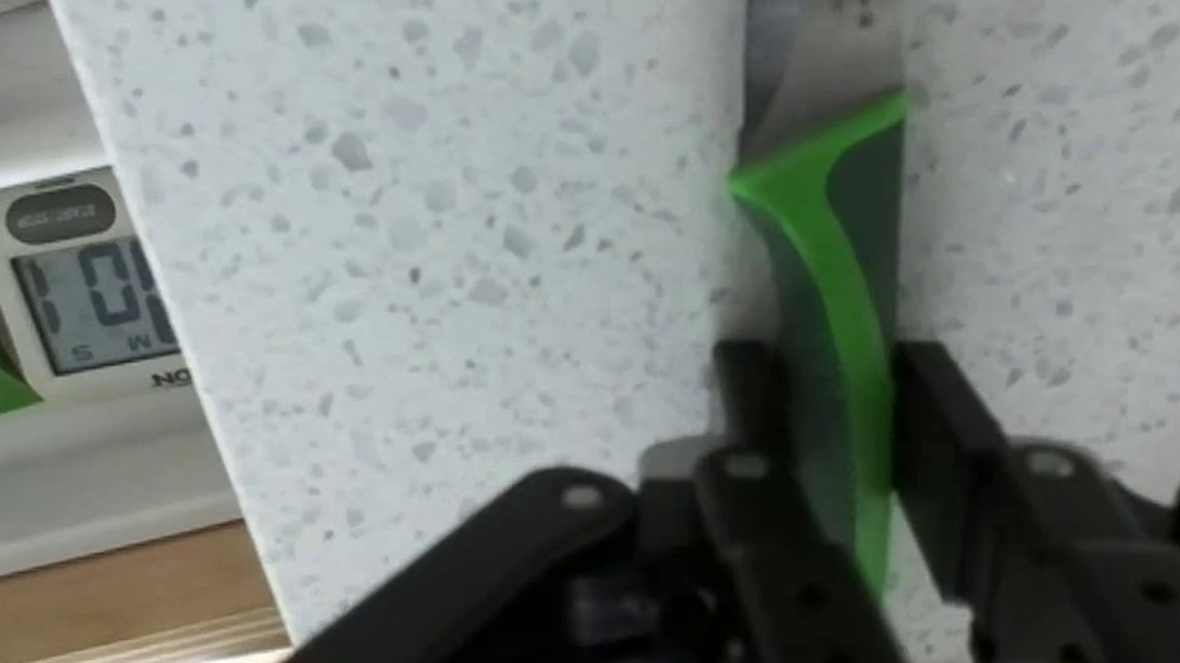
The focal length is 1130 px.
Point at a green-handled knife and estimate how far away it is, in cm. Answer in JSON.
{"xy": [813, 185], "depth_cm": 14.6}
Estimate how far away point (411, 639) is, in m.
0.10
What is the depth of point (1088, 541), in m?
0.11
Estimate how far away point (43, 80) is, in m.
0.29
